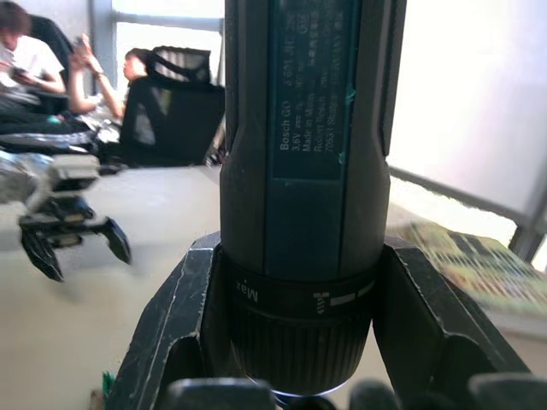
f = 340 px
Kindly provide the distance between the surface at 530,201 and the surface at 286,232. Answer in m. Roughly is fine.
0.98m
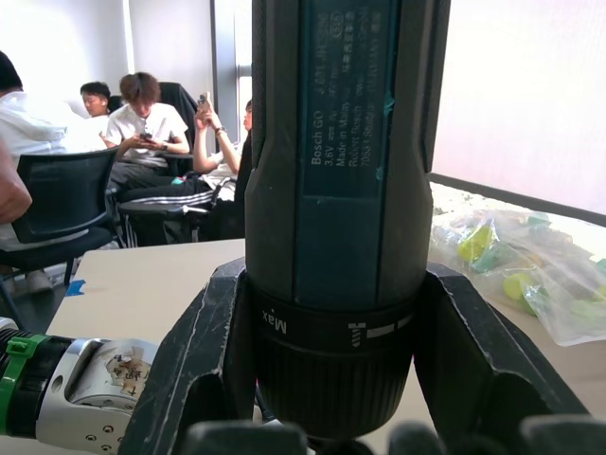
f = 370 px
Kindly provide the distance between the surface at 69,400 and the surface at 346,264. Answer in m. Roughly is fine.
0.24m
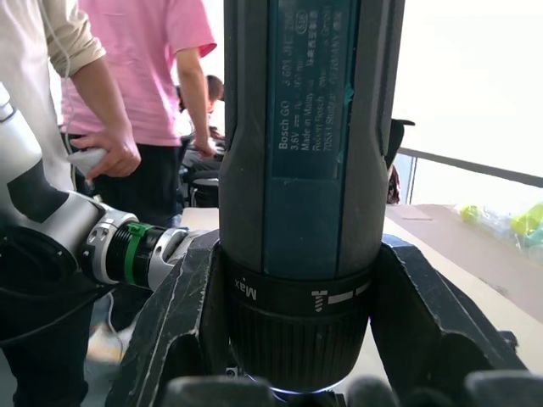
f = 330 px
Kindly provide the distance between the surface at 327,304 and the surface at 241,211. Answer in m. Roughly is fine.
0.03m
